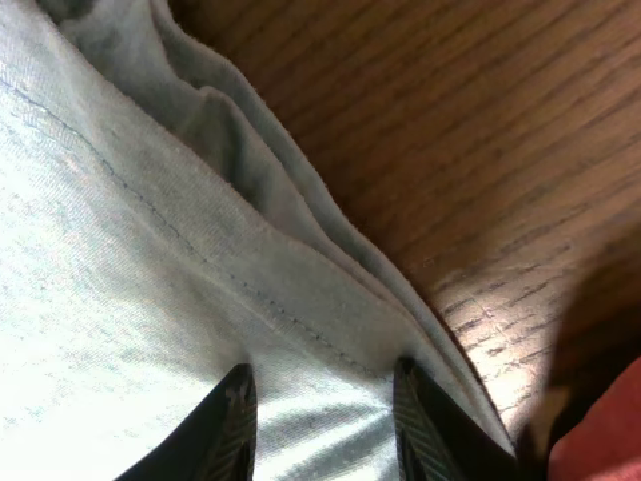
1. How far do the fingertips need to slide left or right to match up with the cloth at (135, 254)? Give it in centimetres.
Should be 3.9 centimetres to the left.
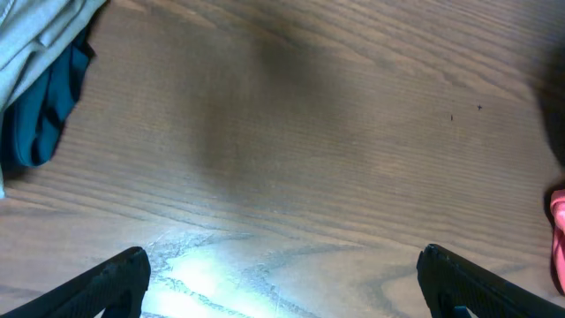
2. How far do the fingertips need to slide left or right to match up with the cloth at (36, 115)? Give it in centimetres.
Should be 17.9 centimetres to the left.
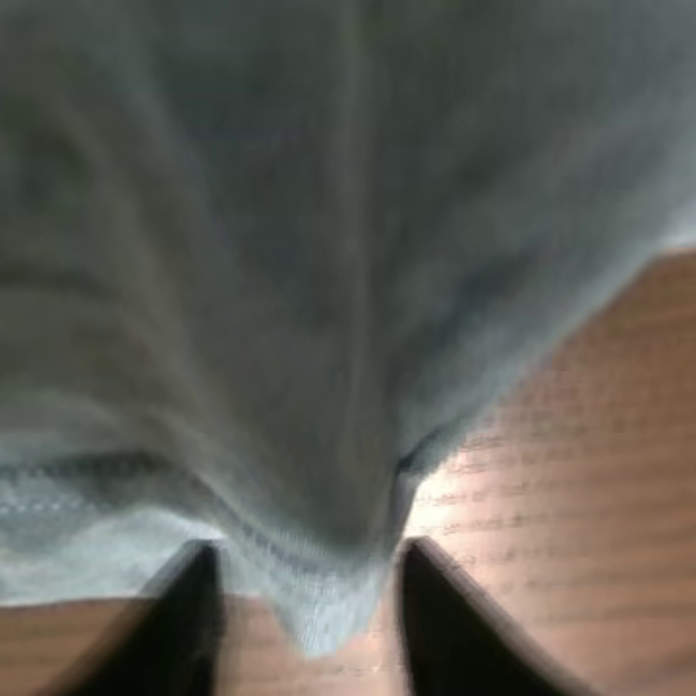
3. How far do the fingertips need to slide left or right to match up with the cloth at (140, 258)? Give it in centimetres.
Should be 2.2 centimetres to the left.
